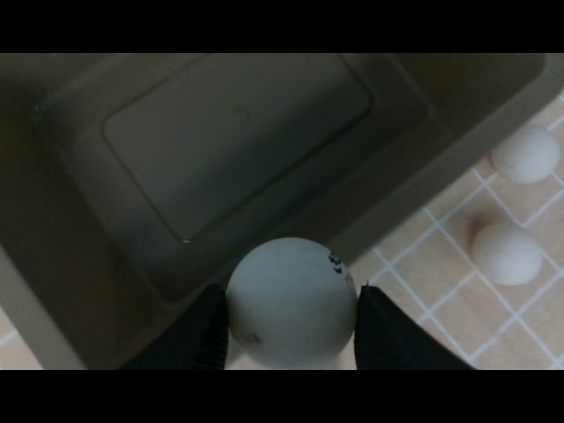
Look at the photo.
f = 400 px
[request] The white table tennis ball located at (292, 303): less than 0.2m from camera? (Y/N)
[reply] Y
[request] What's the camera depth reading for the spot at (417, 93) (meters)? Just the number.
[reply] 0.298
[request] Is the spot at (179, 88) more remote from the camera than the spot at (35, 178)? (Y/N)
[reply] Y
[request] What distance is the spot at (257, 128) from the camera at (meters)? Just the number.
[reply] 0.284
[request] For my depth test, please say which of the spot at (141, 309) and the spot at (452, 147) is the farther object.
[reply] spot at (141, 309)
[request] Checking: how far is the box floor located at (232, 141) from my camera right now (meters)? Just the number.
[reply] 0.281
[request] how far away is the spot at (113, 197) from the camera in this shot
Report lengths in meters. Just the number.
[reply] 0.267
